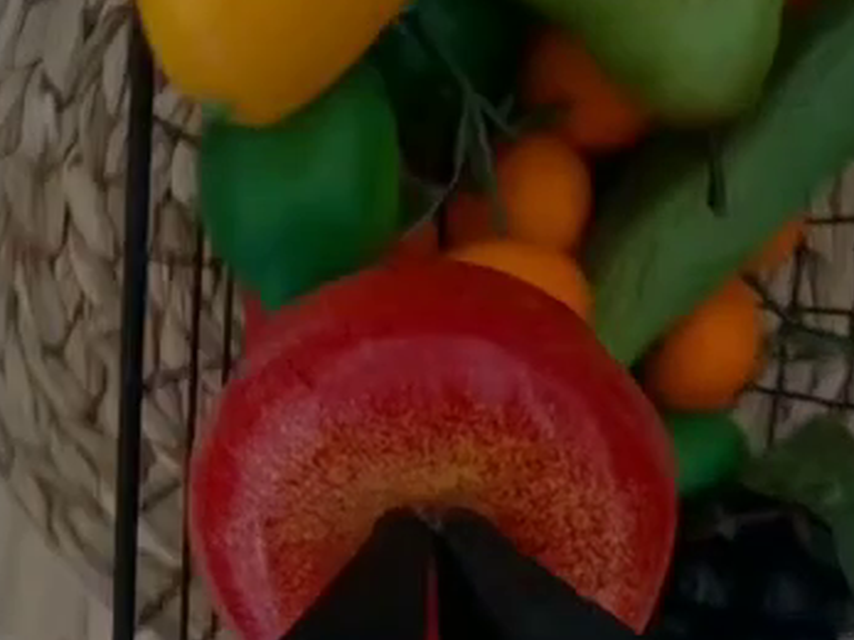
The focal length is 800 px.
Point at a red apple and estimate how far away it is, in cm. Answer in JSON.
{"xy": [427, 395], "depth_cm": 11.3}
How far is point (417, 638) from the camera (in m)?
0.071
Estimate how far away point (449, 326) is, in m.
0.115
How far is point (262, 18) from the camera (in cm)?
14.1
